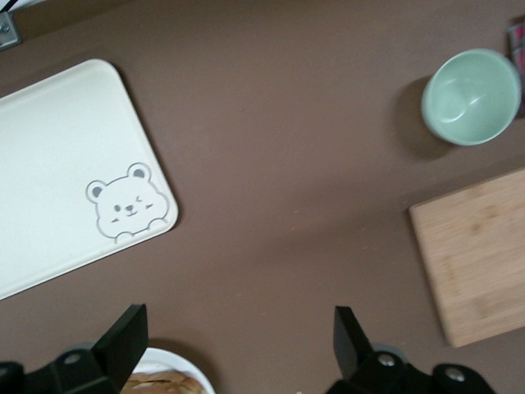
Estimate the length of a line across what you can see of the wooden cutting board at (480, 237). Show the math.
Actual size ≈ 23.7 cm
Edges: (466, 188), (508, 330)
Apparent size = √((508 − 466)² + (330 − 188)²) = 148 px
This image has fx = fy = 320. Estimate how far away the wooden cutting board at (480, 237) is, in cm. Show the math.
Distance = focal length × actual size ÷ apparent size = 320 × 23.7 ÷ 148 = 51.2 cm
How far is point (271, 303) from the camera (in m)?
0.502
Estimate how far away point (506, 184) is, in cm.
46.6
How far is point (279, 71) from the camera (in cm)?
46.2
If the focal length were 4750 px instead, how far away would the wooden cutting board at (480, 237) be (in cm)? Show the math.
Distance = focal length × actual size ÷ apparent size = 4750 × 23.7 ÷ 148 = 760.6 cm
